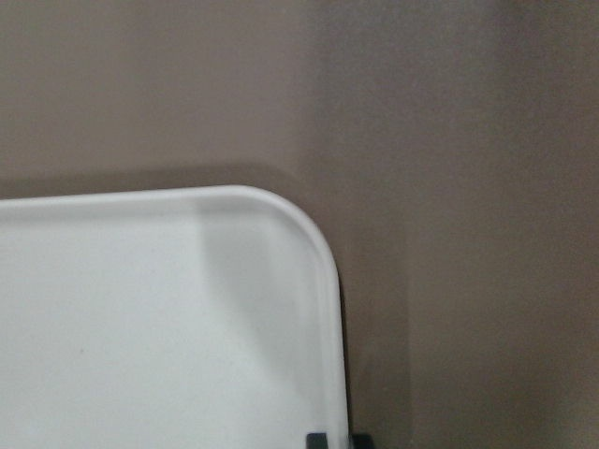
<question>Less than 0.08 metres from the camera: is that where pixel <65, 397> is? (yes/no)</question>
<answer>No.</answer>
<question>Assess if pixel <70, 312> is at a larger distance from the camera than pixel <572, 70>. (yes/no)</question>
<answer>Yes.</answer>
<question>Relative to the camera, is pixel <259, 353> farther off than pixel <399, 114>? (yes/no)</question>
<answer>Yes.</answer>
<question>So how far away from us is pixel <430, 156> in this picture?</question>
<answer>0.140 metres.</answer>
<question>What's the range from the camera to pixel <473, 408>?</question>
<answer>0.150 metres.</answer>
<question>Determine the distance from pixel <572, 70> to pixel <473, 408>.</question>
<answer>0.113 metres.</answer>
